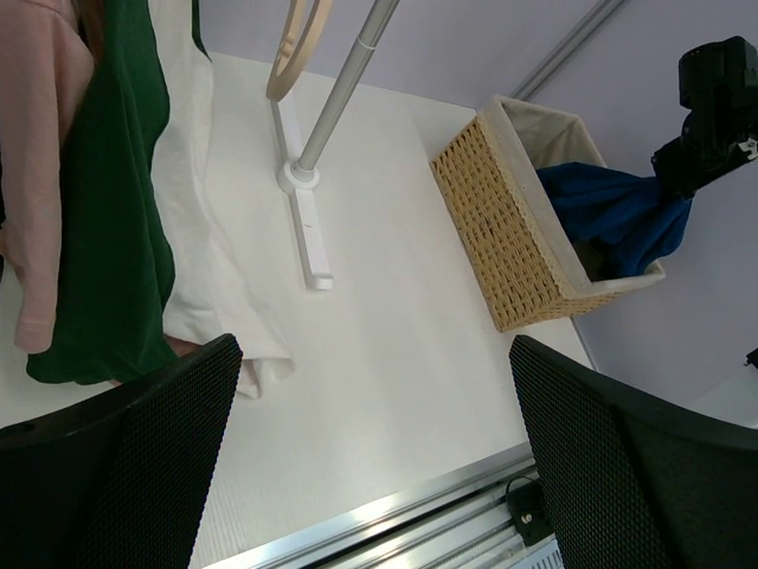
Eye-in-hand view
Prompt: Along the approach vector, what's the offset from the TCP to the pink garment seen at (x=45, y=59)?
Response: 9.9 cm

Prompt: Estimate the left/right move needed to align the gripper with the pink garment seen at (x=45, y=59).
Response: Left 12.9 cm

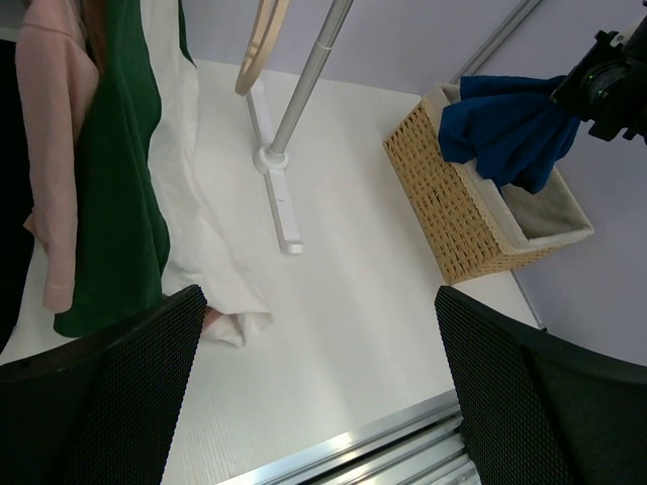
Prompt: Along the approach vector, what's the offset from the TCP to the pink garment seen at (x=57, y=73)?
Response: 10.2 cm

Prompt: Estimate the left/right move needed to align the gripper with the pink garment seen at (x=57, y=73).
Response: Left 12.8 cm

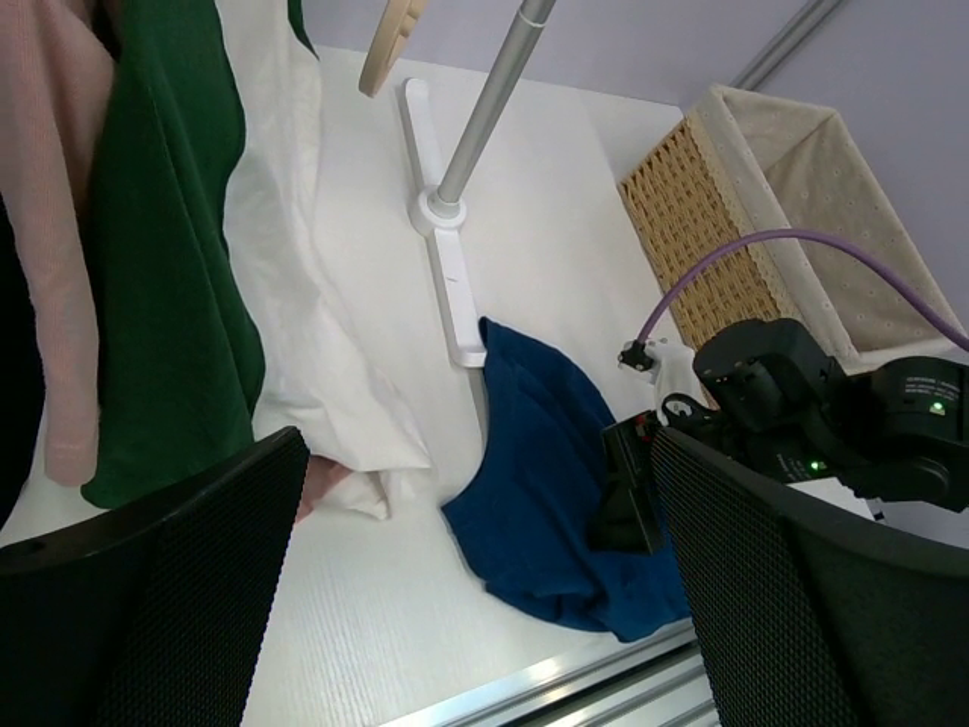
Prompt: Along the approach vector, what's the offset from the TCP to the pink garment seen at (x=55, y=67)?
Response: 7.0 cm

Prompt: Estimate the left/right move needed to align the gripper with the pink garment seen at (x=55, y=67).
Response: Left 10.7 cm

